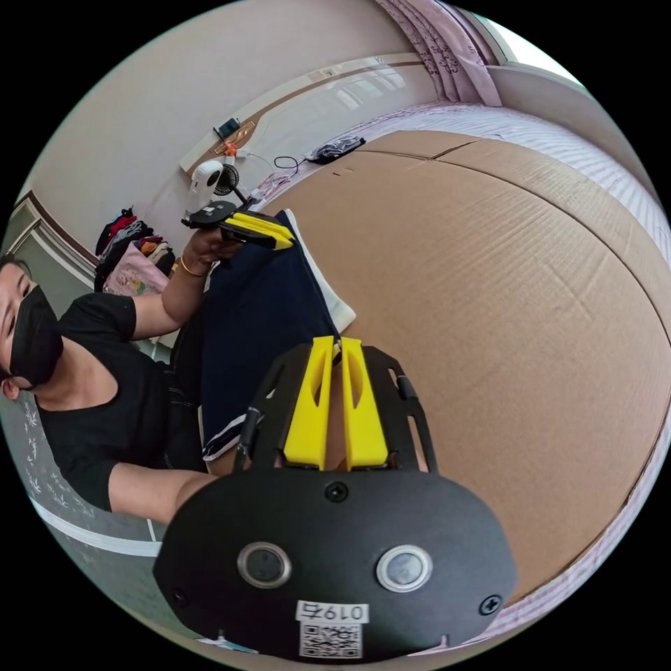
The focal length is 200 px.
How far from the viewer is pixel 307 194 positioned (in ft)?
2.338

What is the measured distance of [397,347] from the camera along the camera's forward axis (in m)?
0.248

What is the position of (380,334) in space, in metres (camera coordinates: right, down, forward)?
(0.066, -0.008, 0.269)

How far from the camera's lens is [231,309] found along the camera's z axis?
0.508 meters

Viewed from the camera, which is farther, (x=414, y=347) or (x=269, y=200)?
(x=269, y=200)

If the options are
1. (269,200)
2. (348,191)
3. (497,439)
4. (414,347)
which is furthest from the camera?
(269,200)

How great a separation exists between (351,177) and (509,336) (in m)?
0.762

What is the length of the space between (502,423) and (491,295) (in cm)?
16.1

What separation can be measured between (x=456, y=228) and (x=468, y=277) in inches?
4.93

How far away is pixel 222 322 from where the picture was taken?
19.87 inches

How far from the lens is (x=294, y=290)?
36.5 cm

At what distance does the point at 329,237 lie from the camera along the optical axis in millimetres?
448

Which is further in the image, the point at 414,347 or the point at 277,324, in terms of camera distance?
the point at 277,324

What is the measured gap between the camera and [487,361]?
7.20 inches

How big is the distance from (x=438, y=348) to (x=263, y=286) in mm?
398

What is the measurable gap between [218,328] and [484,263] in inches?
24.57

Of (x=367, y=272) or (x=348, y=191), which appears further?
(x=348, y=191)

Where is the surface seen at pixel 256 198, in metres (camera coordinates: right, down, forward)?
(-0.616, -1.130, 1.261)

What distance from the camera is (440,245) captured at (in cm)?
28.4

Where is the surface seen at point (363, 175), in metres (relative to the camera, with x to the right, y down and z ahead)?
(0.110, -0.593, 0.562)

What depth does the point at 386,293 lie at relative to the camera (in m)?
0.295

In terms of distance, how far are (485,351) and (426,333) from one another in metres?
0.078

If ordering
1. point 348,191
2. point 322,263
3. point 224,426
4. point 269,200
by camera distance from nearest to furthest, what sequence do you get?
point 224,426 → point 322,263 → point 348,191 → point 269,200
